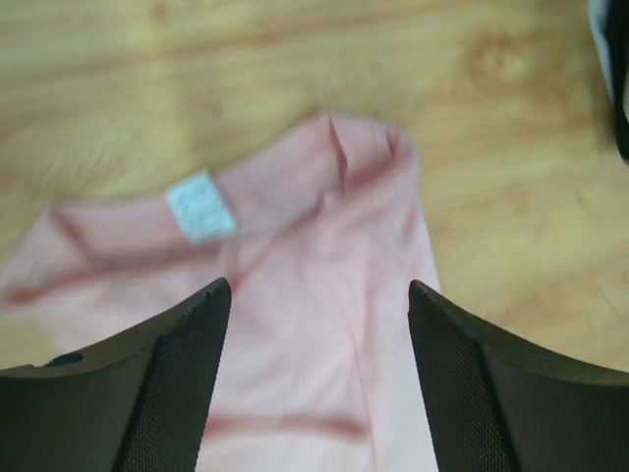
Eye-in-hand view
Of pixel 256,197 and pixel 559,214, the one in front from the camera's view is pixel 256,197.
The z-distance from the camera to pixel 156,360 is 8.3 centimetres.
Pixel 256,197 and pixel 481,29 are 16.9 centimetres apart.
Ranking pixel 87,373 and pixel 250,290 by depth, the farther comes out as pixel 250,290.
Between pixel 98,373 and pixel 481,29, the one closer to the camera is pixel 98,373.
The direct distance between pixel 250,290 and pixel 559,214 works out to 21.9 centimetres.
